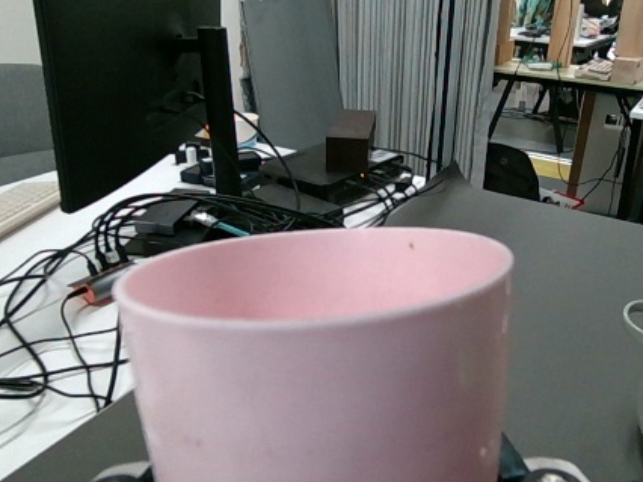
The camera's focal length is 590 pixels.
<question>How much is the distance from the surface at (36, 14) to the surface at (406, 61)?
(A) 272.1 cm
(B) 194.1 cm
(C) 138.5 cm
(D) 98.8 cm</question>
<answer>B</answer>
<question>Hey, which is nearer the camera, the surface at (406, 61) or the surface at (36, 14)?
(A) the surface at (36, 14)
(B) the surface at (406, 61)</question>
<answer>A</answer>
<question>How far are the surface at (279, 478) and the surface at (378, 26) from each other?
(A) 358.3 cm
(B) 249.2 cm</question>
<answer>B</answer>
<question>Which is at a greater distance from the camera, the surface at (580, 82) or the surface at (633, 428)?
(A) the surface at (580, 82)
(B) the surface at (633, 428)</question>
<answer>A</answer>
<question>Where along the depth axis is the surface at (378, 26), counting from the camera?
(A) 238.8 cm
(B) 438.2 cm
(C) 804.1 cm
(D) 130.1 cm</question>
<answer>A</answer>
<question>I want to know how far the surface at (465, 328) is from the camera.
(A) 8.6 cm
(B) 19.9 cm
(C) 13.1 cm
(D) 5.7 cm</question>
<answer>A</answer>
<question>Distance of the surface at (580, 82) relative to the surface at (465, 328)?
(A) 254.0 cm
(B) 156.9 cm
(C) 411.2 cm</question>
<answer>A</answer>
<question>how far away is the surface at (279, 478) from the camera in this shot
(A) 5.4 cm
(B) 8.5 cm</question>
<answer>B</answer>
